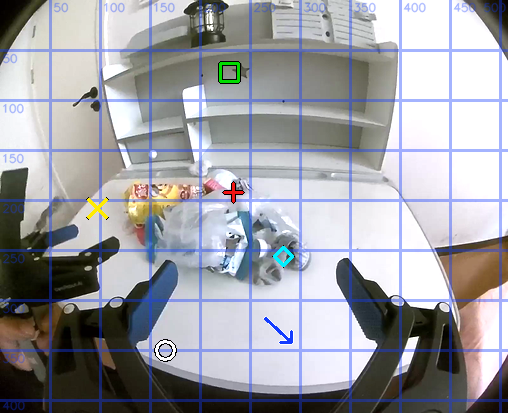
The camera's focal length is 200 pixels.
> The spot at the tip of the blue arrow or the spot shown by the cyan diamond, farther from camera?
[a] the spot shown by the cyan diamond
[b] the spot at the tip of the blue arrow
[a]
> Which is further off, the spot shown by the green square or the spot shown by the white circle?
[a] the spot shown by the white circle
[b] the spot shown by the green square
[b]
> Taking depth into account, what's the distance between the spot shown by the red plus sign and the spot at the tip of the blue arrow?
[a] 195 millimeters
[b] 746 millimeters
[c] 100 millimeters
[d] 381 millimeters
[a]
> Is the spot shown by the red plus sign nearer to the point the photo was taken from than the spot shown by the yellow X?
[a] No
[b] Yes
[b]
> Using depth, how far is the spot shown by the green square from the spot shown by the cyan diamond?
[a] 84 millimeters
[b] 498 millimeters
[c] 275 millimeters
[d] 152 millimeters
[b]
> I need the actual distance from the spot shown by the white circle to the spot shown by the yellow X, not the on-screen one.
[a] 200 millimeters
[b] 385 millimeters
[b]
